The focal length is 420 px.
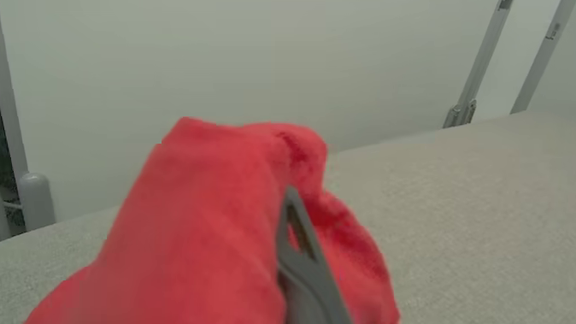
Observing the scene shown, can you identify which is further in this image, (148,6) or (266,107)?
(266,107)

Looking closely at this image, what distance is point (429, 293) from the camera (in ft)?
1.007

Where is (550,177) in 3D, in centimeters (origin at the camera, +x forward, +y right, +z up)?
(50.4, 31.1, -1.8)

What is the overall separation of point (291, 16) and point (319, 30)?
0.067 metres

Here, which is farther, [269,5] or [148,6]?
[269,5]

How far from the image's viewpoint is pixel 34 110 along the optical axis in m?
0.525

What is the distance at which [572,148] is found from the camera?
601 millimetres

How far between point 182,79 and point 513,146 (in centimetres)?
48.1

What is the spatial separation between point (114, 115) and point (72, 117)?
5.7cm

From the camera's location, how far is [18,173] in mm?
552

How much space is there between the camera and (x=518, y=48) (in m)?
1.062

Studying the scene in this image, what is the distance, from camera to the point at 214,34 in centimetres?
62.0

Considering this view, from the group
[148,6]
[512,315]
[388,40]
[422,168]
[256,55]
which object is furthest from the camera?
[388,40]

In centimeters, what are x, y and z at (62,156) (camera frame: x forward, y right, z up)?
(58.0, -32.3, 0.8)

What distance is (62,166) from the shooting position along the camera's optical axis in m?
0.587

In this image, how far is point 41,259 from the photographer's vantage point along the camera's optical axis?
304mm

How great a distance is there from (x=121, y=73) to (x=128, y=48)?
0.037 m

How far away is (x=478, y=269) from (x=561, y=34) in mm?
892

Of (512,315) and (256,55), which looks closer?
(512,315)

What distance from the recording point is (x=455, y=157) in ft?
1.742

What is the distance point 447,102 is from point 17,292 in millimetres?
1066

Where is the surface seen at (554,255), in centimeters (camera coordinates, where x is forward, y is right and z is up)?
(36.6, 23.0, -8.1)

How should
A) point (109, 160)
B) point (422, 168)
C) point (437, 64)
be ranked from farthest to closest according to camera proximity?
point (437, 64)
point (109, 160)
point (422, 168)
